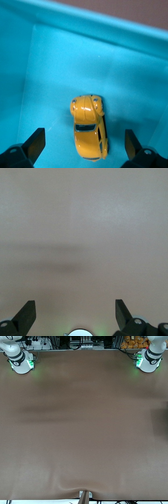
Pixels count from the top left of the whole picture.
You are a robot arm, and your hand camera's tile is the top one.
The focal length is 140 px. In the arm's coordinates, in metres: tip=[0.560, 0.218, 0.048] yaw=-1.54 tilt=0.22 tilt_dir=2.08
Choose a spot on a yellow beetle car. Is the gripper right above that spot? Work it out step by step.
Yellow beetle car: at (89, 131)
Where the gripper would land: (89, 129)
Error right in the picture ≈ 0.001 m
Error up in the picture ≈ -0.004 m
Picture right, in the arm's axes = (cos(yaw), sin(yaw)) = (cos(-1.54), sin(-1.54)) = (0.031, -1.000)
Picture up, in the arm's axes = (-sin(yaw), cos(yaw)) = (1.000, 0.031)
Move = error right · picture right + error up · picture up = 0.001 · (0.031, -1.000) + (-0.004) · (1.000, 0.031) = (-0.004, -0.001) m
Goal = tip + move = (0.560, 0.218) + (-0.004, -0.001) = (0.556, 0.217) m
Distance to move = √((-0.004)² + (-0.001)²) = 0.004 m
Lined up (within 0.02 m)? 0.004 < 0.02, so yes
